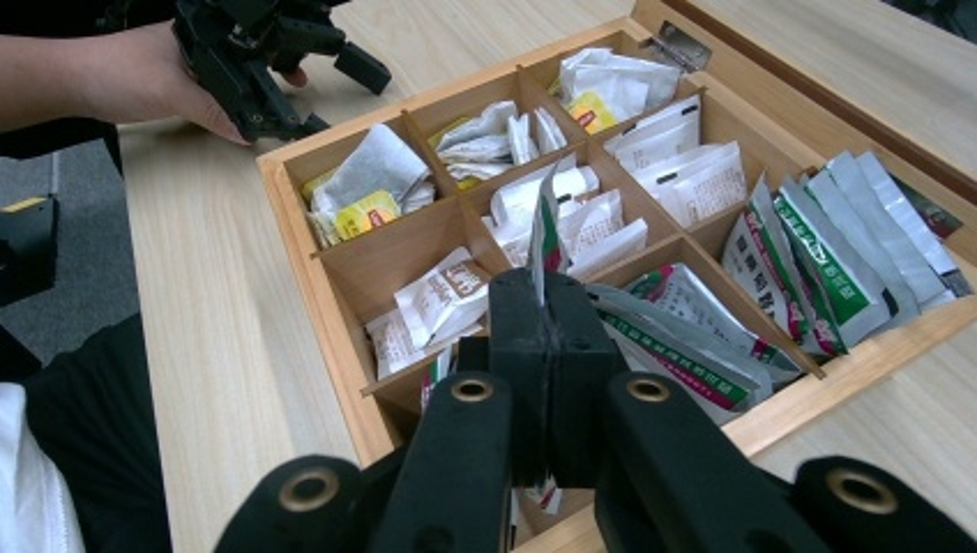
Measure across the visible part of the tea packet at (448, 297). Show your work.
Physical span ~ 4.3 cm
Opposite edges: (409, 326), (485, 271)
Span in the image = sqrt((485 - 409)**2 + (326 - 271)**2) = 94 px
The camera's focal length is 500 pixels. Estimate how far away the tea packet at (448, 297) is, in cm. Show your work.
Depth = focal length * physical span / span in the image = 500 * 4.3 / 94 = 22.9 cm
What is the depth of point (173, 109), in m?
0.33
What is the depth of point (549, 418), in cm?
8.2
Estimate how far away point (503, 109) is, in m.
0.28
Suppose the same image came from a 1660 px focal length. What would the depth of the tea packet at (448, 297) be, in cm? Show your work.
Depth = focal length * physical span / span in the image = 1660 * 4.3 / 94 = 75.9 cm
